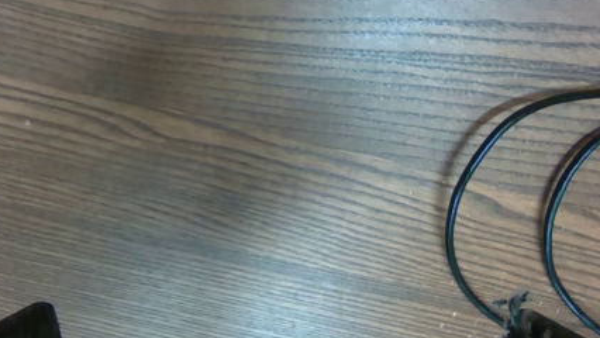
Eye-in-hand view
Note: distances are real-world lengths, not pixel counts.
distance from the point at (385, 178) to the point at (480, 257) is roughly 0.079 meters
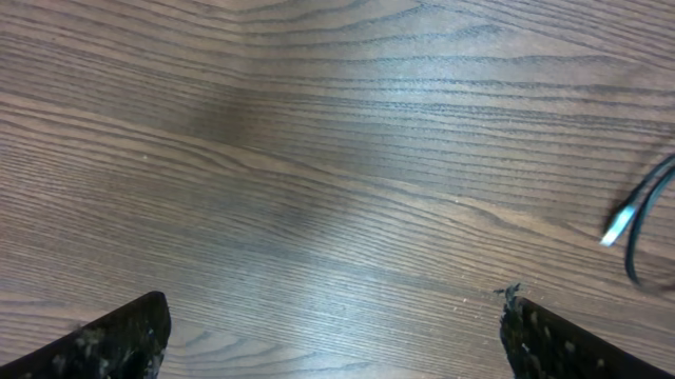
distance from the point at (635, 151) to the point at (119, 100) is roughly 0.376 meters
